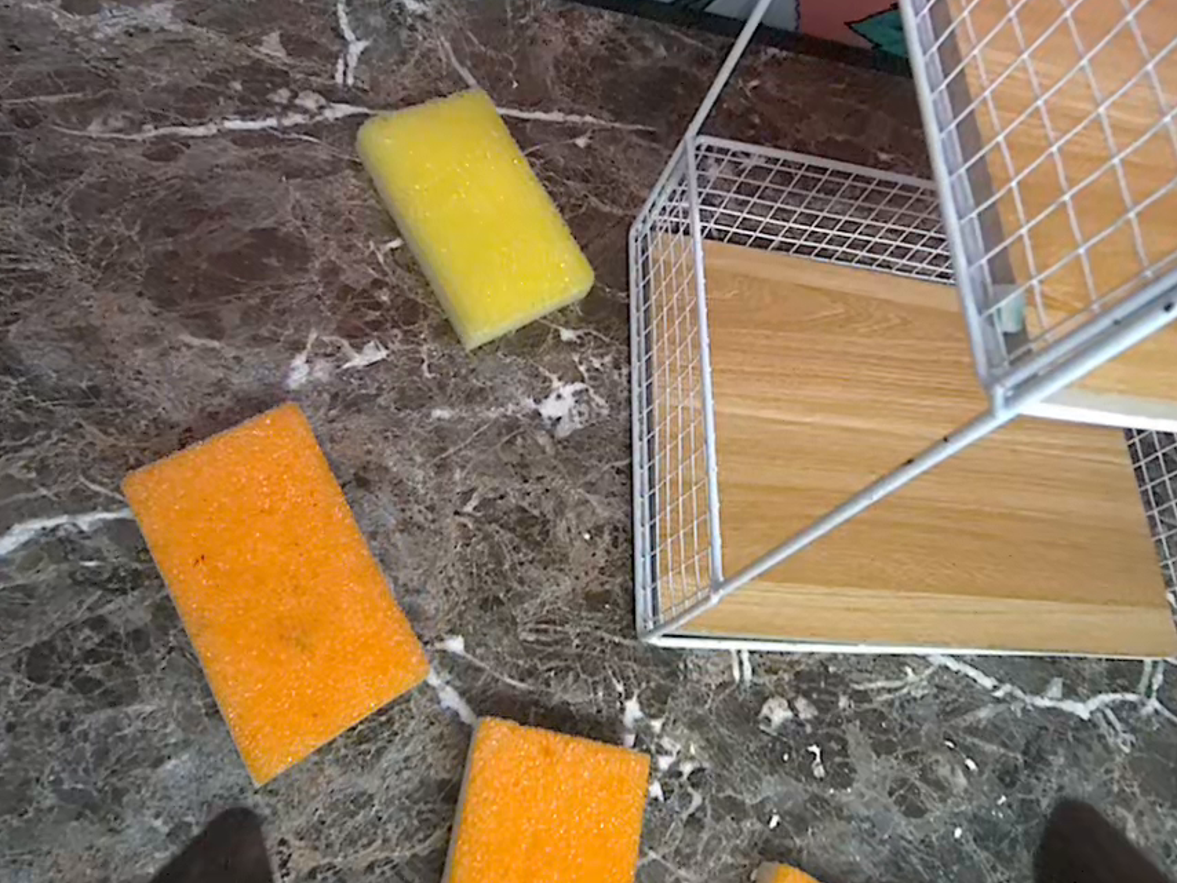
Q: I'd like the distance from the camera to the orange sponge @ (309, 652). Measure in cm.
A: It's 34.1 cm away.
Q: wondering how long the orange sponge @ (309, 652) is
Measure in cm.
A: I'd guess 11.4 cm.
